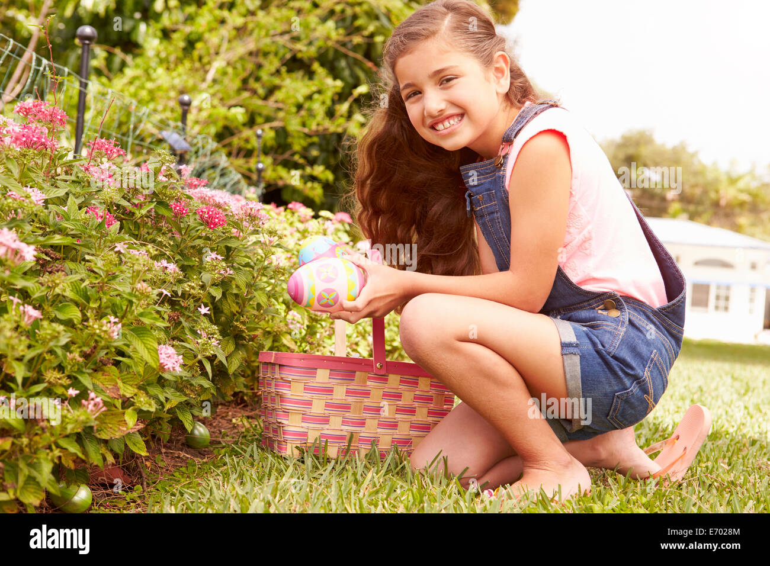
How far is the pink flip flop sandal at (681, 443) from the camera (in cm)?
220.3
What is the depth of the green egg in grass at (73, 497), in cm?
164.1
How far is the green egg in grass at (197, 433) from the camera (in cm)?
224.0
